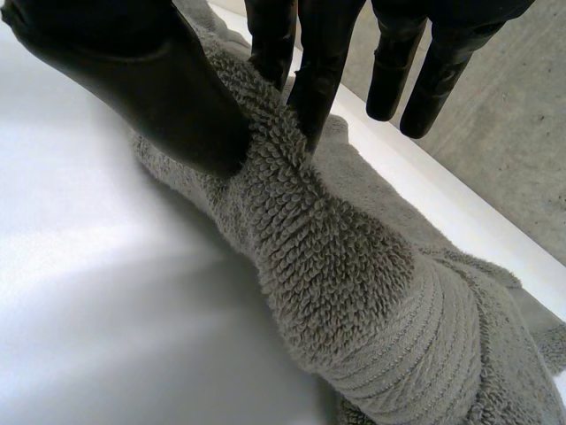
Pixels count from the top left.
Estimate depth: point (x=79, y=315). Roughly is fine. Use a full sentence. Looking through the camera, point (x=79, y=315) is about 16 centimeters away.
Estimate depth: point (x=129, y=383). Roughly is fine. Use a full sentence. Looking through the camera, point (x=129, y=383) is about 15 centimeters away.
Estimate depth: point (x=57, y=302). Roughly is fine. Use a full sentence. Looking through the camera, point (x=57, y=302) is about 16 centimeters away.
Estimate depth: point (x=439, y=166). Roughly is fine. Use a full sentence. Looking through the camera, point (x=439, y=166) is about 65 centimeters away.
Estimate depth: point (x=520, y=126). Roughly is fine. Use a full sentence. Looking through the camera, point (x=520, y=126) is about 57 centimeters away.
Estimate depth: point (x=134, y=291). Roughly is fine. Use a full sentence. Looking through the camera, point (x=134, y=291) is about 18 centimeters away.
